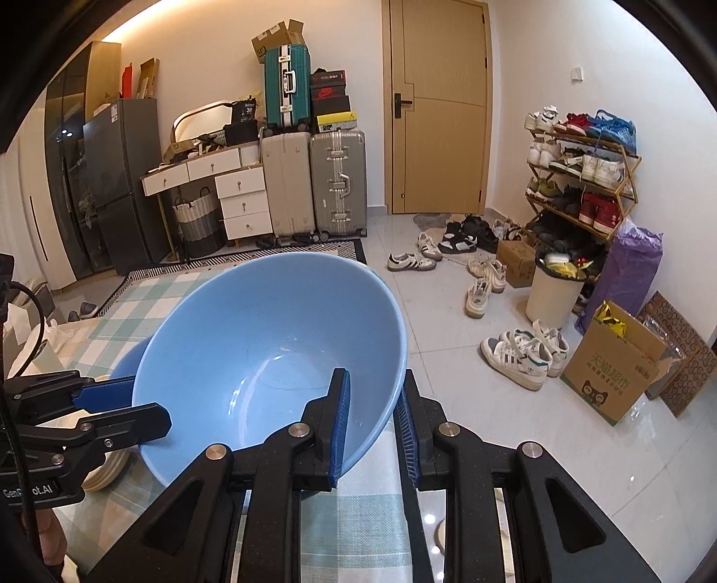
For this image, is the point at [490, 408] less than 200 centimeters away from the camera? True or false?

true

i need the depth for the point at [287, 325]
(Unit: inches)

Depth: 8.7 inches.

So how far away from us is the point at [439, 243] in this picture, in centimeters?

195.4 centimeters or so.

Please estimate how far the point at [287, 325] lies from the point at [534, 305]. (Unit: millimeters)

My estimate is 1377 millimeters.

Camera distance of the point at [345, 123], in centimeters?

The depth is 173.6 centimeters.

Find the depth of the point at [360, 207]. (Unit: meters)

I'd estimate 2.012 meters.

